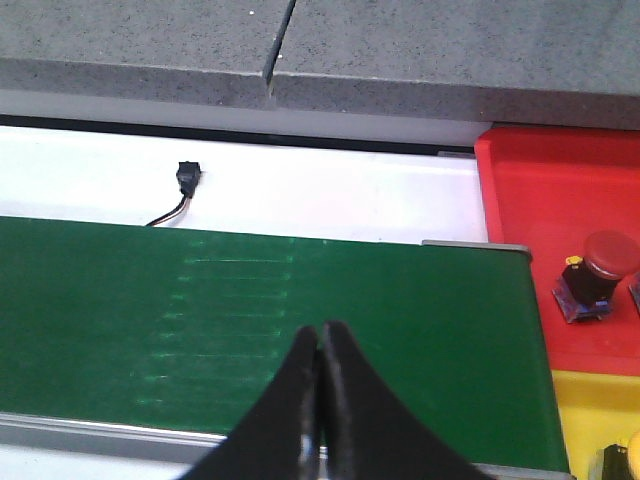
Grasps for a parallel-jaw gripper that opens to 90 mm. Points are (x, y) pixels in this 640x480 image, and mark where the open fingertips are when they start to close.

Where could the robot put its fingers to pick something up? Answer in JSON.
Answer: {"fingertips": [[173, 176], [205, 180]]}

